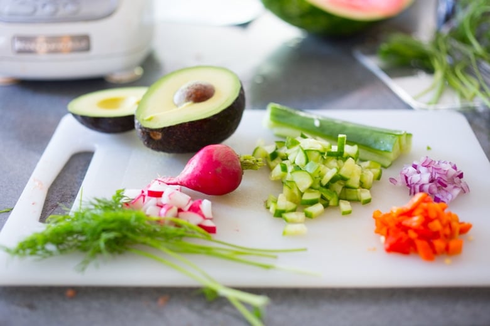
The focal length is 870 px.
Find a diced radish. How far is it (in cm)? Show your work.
Position in the image: (171, 204)
Opposite edges: (125, 190), (212, 217)
Span in the image = sqrt((212 - 125)^2 + (217 - 190)^2) = 91 px
True span: about 7.1 cm
Distance from the camera = focal length * true span / span in the image = 870 * 7.1 / 91 = 67.9 cm
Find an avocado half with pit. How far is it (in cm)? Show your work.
Position in the image: (190, 110)
Opposite edges: (137, 131), (242, 87)
Span in the image = sqrt((242 - 137)^2 + (131 - 87)^2) = 114 px
True span: about 9.9 cm
Distance from the camera = focal length * true span / span in the image = 870 * 9.9 / 114 = 75.6 cm
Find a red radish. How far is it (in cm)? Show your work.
Position in the image: (214, 170)
Opposite edges: (160, 179), (261, 159)
Span in the image = sqrt((261 - 160)^2 + (179 - 159)^2) = 103 px
True span: about 8.4 cm
Distance from the camera = focal length * true span / span in the image = 870 * 8.4 / 103 = 71.0 cm
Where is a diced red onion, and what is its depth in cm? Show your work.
Position in the image: (433, 179)
Opposite edges: (390, 177), (467, 185)
Span in the image = sqrt((467 - 390)^2 + (185 - 177)^2) = 77 px
True span: about 6.4 cm
Distance from the camera = focal length * true span / span in the image = 870 * 6.4 / 77 = 72.3 cm
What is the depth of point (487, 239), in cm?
67.3
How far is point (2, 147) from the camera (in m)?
0.83
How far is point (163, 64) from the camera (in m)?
1.03
